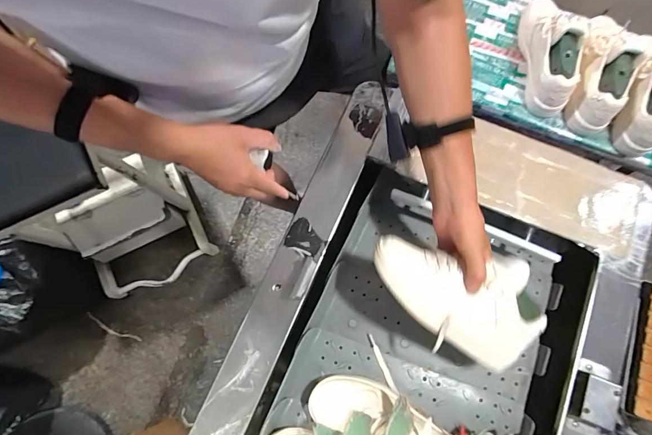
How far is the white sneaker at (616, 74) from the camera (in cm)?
73.2
